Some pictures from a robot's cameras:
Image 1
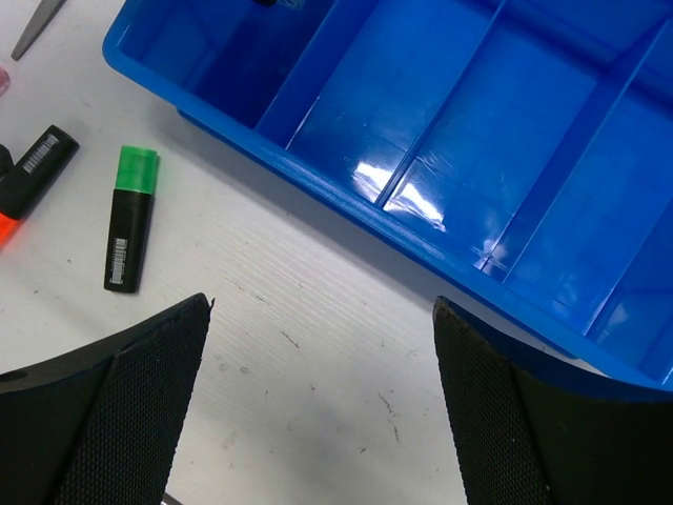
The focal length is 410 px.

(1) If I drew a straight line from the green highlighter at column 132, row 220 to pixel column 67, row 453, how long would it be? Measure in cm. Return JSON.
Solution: {"result_cm": 24.7}
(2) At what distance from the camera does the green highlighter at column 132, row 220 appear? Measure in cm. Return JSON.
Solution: {"result_cm": 29.2}
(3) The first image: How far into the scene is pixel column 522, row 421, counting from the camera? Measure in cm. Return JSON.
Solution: {"result_cm": 7.9}
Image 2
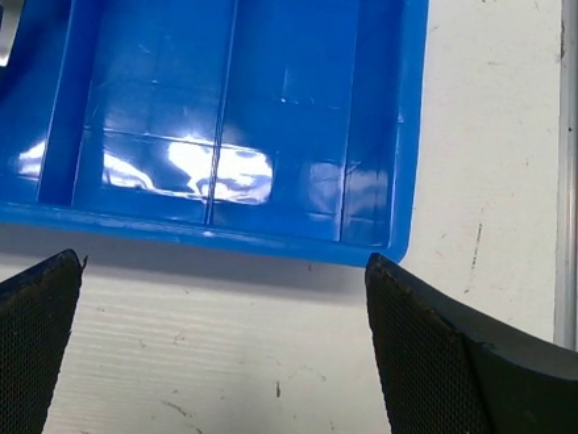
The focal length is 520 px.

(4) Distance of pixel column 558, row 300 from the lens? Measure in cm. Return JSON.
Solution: {"result_cm": 34.8}
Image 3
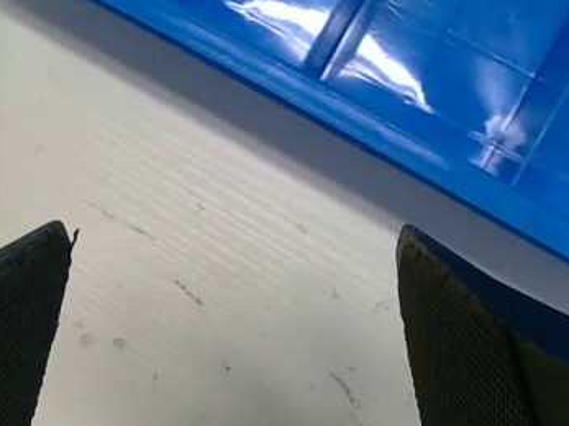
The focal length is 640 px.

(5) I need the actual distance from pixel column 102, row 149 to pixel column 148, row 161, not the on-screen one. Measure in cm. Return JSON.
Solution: {"result_cm": 2.3}
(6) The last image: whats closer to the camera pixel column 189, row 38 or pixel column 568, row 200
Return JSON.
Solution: {"result": "pixel column 189, row 38"}
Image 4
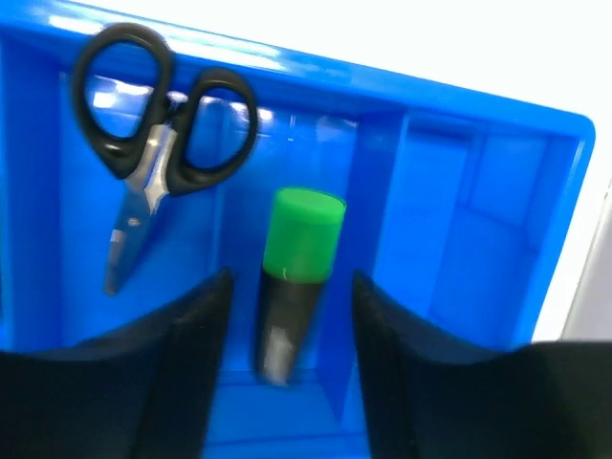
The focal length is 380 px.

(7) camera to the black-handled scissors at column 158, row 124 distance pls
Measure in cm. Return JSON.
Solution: {"result_cm": 13.4}
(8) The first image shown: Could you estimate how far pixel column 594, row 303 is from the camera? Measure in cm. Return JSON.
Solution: {"result_cm": 27.4}
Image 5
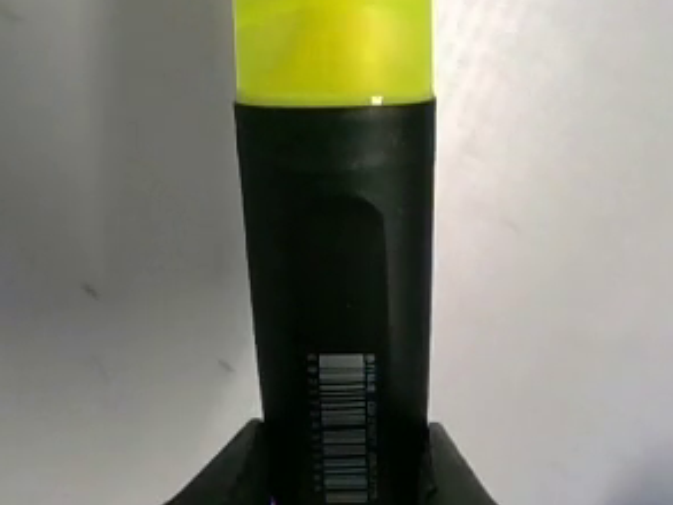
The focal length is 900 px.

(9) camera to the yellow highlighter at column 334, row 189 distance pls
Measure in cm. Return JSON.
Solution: {"result_cm": 12.0}
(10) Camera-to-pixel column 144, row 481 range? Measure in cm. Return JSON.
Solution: {"result_cm": 21.6}
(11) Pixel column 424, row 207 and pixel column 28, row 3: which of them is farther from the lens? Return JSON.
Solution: {"result": "pixel column 28, row 3"}
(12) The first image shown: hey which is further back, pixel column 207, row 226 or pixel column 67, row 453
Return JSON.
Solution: {"result": "pixel column 207, row 226"}
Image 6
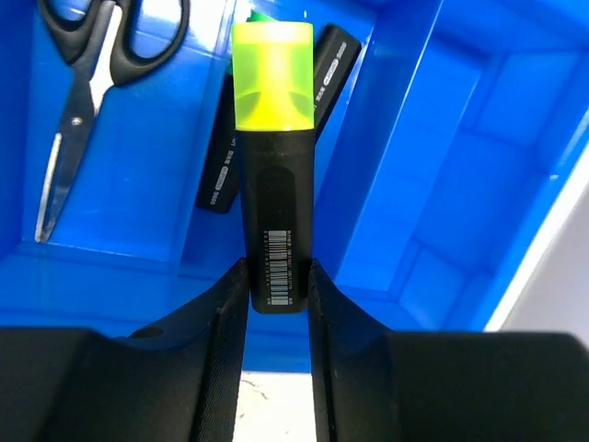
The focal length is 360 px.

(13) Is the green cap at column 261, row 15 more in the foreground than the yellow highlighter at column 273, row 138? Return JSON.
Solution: {"result": false}
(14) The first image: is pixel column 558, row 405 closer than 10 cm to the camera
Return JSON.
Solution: {"result": true}
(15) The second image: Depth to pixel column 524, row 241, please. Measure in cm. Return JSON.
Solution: {"result_cm": 34.3}
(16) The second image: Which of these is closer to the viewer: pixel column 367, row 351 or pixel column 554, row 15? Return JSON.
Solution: {"result": "pixel column 367, row 351"}
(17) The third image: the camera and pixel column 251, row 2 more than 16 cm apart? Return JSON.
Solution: {"result": true}
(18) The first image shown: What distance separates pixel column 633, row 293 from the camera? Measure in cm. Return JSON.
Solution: {"result_cm": 25.4}
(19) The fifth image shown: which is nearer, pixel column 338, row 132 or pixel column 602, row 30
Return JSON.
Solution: {"result": "pixel column 338, row 132"}
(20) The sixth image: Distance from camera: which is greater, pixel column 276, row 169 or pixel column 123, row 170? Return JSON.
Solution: {"result": "pixel column 123, row 170"}
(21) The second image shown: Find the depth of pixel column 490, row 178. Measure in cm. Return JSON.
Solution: {"result_cm": 34.3}
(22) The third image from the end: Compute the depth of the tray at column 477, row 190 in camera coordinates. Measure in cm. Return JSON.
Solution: {"result_cm": 24.2}
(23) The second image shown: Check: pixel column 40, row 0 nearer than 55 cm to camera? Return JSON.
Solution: {"result": true}
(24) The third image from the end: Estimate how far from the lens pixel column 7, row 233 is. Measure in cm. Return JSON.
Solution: {"result_cm": 14.8}
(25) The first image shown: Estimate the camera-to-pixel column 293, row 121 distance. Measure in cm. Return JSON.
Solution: {"result_cm": 27.7}
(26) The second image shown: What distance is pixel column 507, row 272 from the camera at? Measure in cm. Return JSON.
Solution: {"result_cm": 33.8}
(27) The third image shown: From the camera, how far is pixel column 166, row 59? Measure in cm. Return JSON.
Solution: {"result_cm": 28.8}
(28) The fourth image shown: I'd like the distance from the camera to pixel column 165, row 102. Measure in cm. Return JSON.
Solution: {"result_cm": 12.8}
